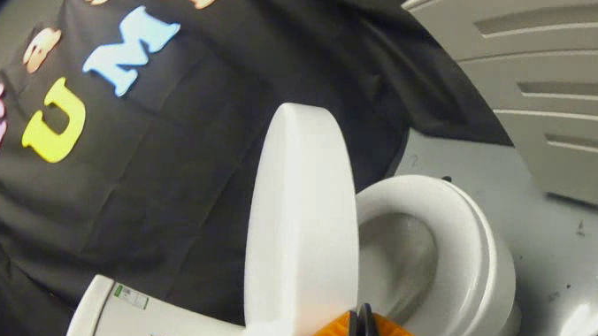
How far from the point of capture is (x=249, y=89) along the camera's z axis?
3.533 ft

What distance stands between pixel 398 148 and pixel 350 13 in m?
0.77

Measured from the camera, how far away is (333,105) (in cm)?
119.4

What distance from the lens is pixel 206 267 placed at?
1018mm

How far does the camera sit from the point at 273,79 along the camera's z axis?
1.10 meters

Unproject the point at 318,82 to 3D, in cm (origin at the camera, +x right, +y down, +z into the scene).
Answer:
(7.0, -41.6, 116.6)

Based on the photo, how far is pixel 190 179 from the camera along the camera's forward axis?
1011 millimetres

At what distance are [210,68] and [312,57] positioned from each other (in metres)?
0.44

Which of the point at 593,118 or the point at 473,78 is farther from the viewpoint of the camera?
the point at 473,78

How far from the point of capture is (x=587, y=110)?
21.6 centimetres

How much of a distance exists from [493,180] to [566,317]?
542 mm

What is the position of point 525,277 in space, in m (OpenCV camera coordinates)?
(0.497, 0.284, 0.446)

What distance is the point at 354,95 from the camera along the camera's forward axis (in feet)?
4.02

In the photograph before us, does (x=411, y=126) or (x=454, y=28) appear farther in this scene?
(x=411, y=126)

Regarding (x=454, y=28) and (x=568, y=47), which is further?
(x=454, y=28)

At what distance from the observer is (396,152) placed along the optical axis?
1321 millimetres

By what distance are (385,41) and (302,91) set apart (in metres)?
0.40
